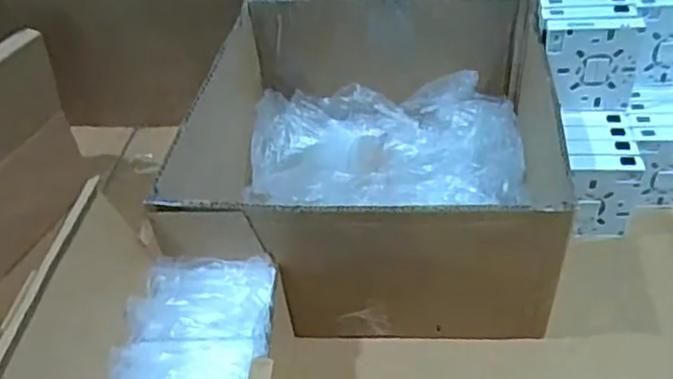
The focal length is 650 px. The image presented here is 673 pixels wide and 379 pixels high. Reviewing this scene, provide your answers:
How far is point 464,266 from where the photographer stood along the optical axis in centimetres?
49.4

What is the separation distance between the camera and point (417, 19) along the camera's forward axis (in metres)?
0.694

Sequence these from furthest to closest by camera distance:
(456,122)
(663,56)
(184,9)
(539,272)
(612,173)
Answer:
1. (184,9)
2. (456,122)
3. (663,56)
4. (612,173)
5. (539,272)

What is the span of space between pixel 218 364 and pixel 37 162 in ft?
1.132

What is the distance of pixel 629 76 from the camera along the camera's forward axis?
598 millimetres

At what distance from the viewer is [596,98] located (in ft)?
2.029

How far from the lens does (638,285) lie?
0.562 m

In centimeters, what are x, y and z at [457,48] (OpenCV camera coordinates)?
(13.3, -15.4, 70.8)

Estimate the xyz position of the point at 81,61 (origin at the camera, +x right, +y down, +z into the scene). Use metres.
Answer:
(-0.285, -0.142, 0.757)

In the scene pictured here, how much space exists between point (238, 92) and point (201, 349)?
12.27 inches

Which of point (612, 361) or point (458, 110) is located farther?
point (458, 110)

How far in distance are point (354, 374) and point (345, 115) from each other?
33.4cm

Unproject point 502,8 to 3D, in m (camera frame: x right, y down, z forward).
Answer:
(0.172, -0.187, 0.672)

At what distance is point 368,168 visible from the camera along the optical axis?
2.277 feet

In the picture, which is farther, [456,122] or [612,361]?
[456,122]

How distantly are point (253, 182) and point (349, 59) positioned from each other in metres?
0.176

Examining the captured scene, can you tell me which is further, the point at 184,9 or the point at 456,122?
the point at 184,9

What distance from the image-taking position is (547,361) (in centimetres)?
51.1

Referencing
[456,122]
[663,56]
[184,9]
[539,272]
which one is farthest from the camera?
[184,9]

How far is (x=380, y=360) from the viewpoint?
53.2cm

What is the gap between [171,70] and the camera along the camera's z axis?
31.50 inches

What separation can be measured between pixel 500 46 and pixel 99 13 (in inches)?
17.61

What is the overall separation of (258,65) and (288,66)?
0.037 metres
